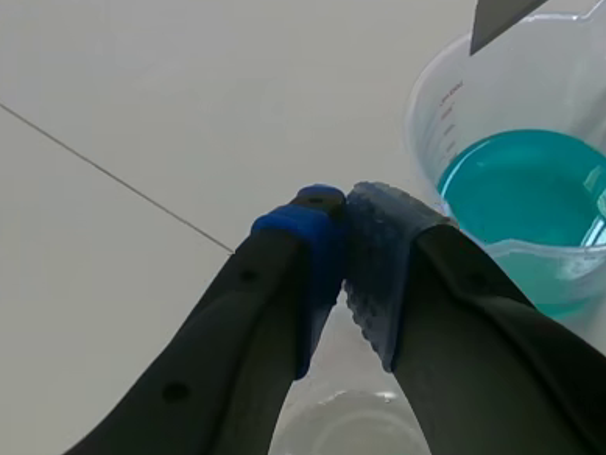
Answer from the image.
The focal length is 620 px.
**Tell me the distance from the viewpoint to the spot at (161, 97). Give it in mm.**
355 mm, roughly.

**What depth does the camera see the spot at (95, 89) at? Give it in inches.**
About 14.6 in.

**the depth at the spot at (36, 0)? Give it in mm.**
419 mm or so.

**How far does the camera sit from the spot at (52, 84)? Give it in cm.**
About 38.0 cm from the camera.

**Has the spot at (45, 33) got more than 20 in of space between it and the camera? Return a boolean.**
false

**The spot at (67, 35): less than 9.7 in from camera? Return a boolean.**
false

